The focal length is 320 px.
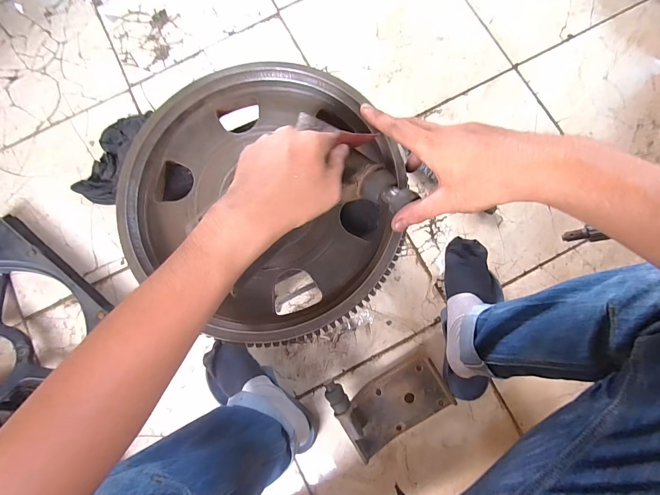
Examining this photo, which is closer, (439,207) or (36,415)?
(36,415)

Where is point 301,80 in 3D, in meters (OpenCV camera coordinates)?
(-0.033, -0.192, 0.372)

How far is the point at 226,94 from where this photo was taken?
0.39m

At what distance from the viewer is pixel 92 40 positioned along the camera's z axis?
0.78 m

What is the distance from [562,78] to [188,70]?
33.65 inches

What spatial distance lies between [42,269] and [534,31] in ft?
3.88

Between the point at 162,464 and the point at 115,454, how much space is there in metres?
0.13

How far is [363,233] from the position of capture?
382 mm

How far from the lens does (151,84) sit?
0.77 metres

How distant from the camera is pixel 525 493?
1.041 ft

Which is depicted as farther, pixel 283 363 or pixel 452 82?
pixel 452 82

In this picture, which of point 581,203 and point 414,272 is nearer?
point 581,203

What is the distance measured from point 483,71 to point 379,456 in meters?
0.84

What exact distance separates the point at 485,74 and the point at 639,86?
32.6 centimetres

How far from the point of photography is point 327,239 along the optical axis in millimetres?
363

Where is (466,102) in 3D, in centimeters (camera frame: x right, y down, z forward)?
(30.6, -32.4, 72.1)

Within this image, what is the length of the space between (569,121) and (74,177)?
1092 millimetres

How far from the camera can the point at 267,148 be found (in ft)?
0.84

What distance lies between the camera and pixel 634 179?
197 millimetres

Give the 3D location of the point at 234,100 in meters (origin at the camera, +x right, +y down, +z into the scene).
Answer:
(-0.117, -0.180, 0.396)

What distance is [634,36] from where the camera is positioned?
0.71m

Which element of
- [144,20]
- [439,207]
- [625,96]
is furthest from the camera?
[144,20]

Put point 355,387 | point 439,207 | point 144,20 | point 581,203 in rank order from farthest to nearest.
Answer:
point 144,20
point 355,387
point 439,207
point 581,203
